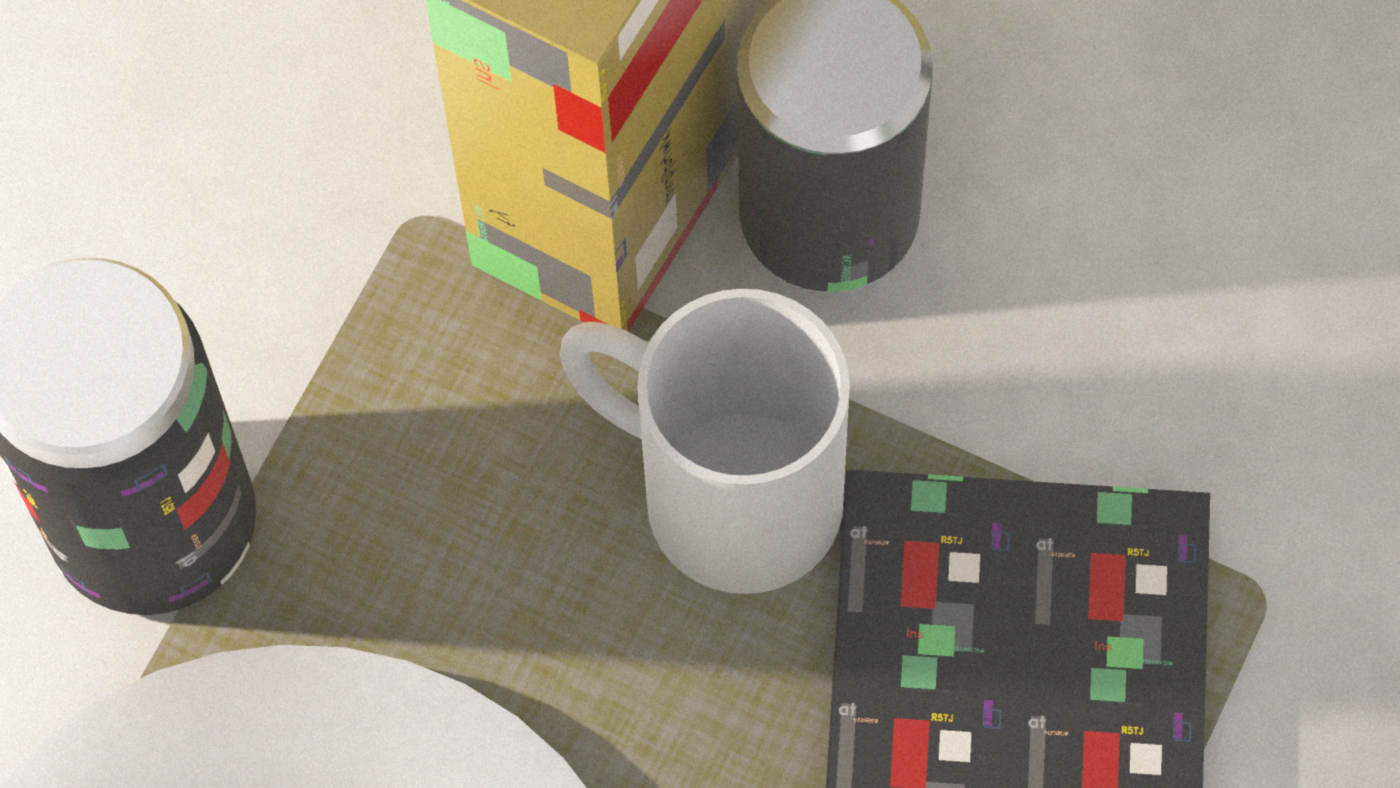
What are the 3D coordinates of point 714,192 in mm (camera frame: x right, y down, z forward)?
(5, -74, 1363)

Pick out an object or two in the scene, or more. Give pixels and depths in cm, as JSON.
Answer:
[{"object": "can", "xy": [832, 138], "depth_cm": 123.9}]

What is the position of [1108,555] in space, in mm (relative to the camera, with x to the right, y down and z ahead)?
(143, 56, 1298)

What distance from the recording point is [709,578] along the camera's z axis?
4.256 ft

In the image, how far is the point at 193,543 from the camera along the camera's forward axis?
1.257 meters

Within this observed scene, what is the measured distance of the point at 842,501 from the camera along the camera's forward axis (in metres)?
1.299

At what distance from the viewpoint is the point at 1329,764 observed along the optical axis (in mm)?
1279

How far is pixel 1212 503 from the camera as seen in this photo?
1.317 metres

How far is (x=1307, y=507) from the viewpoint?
131.5cm

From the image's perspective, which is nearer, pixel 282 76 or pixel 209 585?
pixel 209 585

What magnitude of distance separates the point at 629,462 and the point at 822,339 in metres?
0.123

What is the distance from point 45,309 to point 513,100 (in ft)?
0.538

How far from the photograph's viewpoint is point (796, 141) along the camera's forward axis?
1.242 m

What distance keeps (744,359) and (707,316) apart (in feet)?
0.144

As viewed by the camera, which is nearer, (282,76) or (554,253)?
(554,253)

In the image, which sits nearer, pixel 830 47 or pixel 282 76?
pixel 830 47

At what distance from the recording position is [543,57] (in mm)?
1160

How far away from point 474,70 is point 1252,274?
31.9 cm
